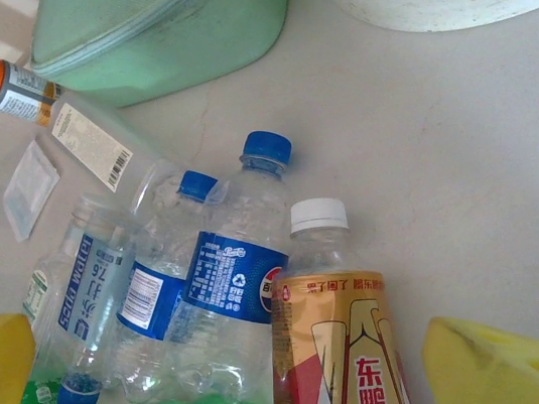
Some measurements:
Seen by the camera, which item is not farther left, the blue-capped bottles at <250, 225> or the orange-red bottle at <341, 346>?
the orange-red bottle
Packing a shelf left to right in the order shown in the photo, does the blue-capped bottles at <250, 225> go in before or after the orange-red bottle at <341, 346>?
before
